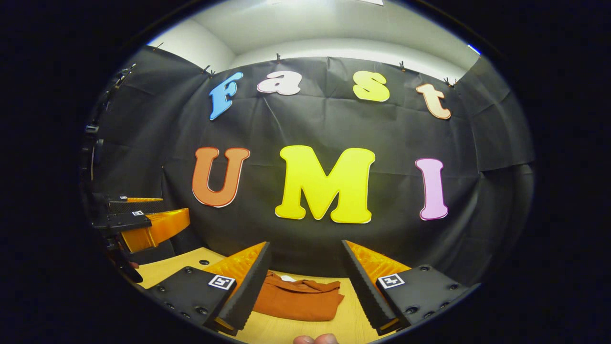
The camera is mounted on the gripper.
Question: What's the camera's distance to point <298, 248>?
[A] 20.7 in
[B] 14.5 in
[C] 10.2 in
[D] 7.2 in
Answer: [A] 20.7 in

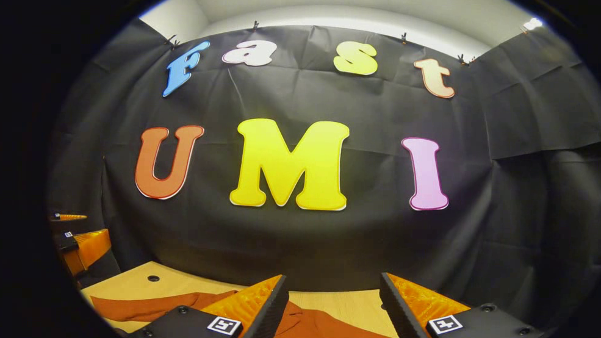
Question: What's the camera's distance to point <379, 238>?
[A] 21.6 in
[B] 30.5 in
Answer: [A] 21.6 in

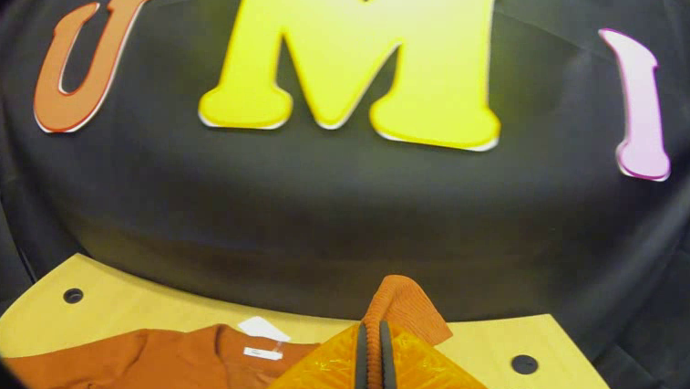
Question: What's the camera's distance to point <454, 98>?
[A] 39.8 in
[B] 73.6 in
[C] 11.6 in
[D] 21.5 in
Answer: [C] 11.6 in

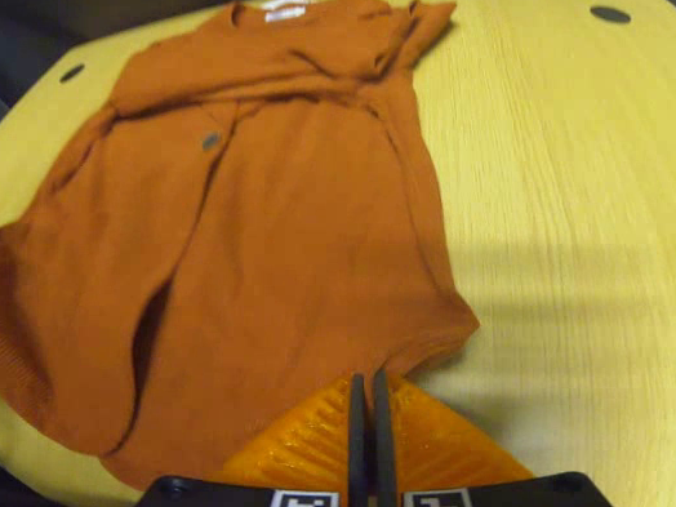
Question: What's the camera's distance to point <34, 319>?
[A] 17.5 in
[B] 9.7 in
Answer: [B] 9.7 in

